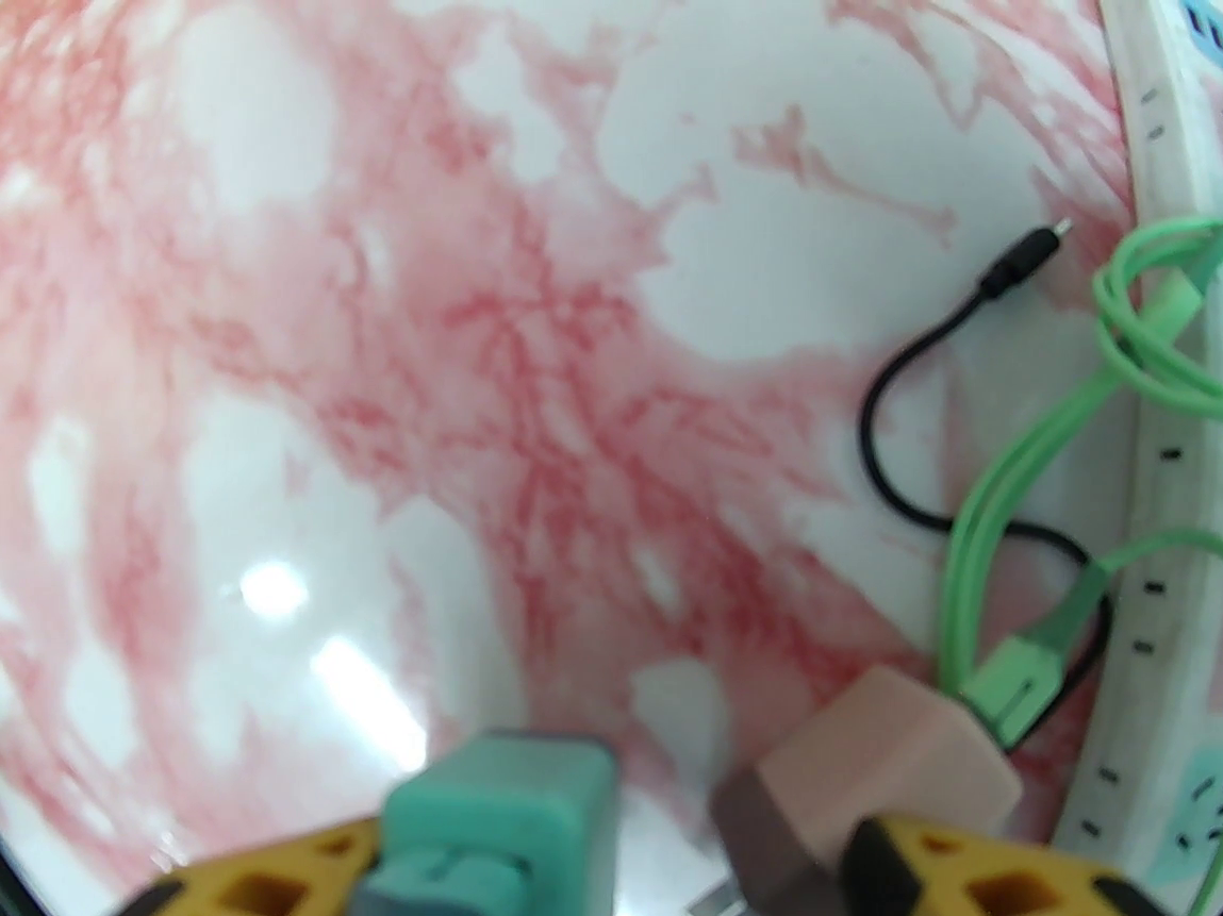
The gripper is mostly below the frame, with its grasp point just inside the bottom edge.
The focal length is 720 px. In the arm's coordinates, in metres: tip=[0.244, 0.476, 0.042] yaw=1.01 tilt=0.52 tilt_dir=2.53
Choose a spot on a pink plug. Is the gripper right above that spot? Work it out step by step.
Pink plug: pixel (883, 766)
Spot straight below the gripper: (643, 775)
Error right in the picture ≈ 0.035 m
Error up in the picture ≈ 0.012 m
Picture right, in the arm's axes = (cos(yaw), sin(yaw)) = (cos(1.01), sin(1.01)) = (0.532, 0.847)
Picture up, in the arm's axes = (-sin(yaw), cos(yaw)) = (-0.847, 0.532)
Move = error right · picture right + error up · picture up = 0.035 · (0.532, 0.847) + 0.012 · (-0.847, 0.532) = (0.008, 0.036) m
Goal = tip + move = (0.244, 0.476) + (0.008, 0.036) = (0.252, 0.512) m
Length of the move = √(0.008² + 0.036²) = 0.037 m
Lined up (within 0.02 m)? 0.037 ≥ 0.02, so no
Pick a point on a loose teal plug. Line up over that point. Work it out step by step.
Loose teal plug: pixel (512, 852)
Spot straight below the gripper: (643, 775)
Error right in the picture ≈ -0.016 m
Error up in the picture ≈ 0.011 m, after correcting for the viewing angle (in raw pixels, the point is below the landing spot)
Picture right, in the arm's axes = (cos(yaw), sin(yaw)) = (cos(1.01), sin(1.01)) = (0.532, 0.847)
Picture up, in the arm's axes = (-sin(yaw), cos(yaw)) = (-0.847, 0.532)
Move = error right · picture right + error up · picture up = -0.016 · (0.532, 0.847) + 0.011 · (-0.847, 0.532) = (-0.018, -0.008) m
Goal = tip + move = (0.244, 0.476) + (-0.018, -0.008) = (0.226, 0.468) m
Length of the move = √((-0.018)² + (-0.008)²) = 0.01970 m
Lined up to begin with (within 0.02 m)? 0.01970 < 0.02, so yes
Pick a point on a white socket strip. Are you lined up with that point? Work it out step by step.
White socket strip: pixel (1182, 596)
Spot straight below the gripper: (643, 775)
Error right in the picture ≈ 0.109 m
Error up in the picture ≈ 0.033 m
Picture right, in the arm's axes = (cos(yaw), sin(yaw)) = (cos(1.01), sin(1.01)) = (0.532, 0.847)
Picture up, in the arm's axes = (-sin(yaw), cos(yaw)) = (-0.847, 0.532)
Move = error right · picture right + error up · picture up = 0.109 · (0.532, 0.847) + 0.033 · (-0.847, 0.532) = (0.030, 0.110) m
Goal = tip + move = (0.244, 0.476) + (0.030, 0.110) = (0.274, 0.586) m
Length of the move = √(0.030² + 0.110²) = 0.114 m
Lined up (within 0.02 m)? 0.114 ≥ 0.02, so no
